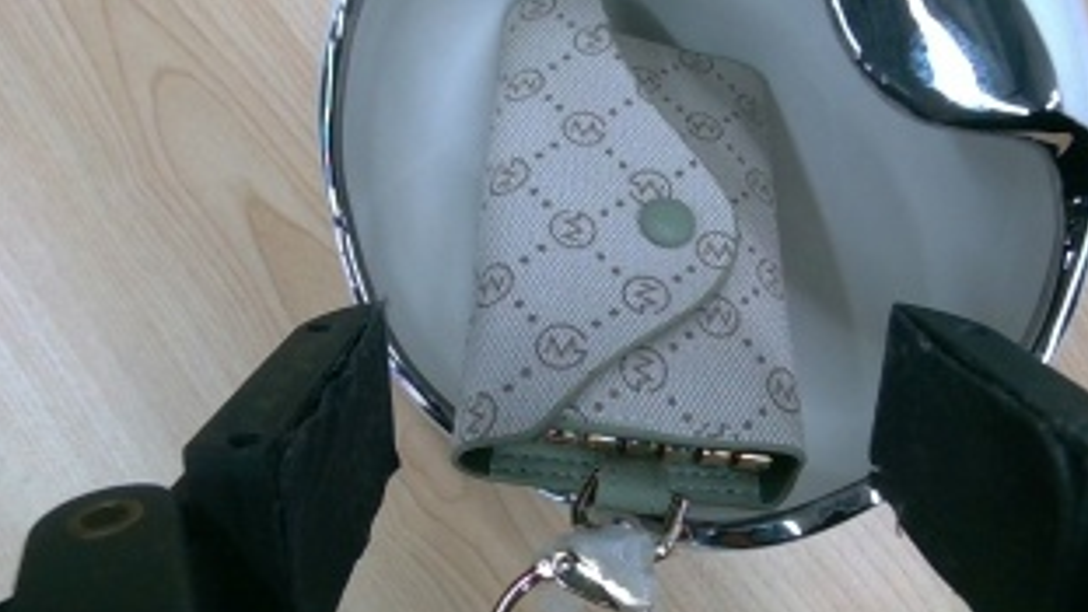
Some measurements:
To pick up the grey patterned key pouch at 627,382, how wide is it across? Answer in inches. 2.3 inches or so.
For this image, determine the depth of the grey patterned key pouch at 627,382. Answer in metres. 0.129 metres.
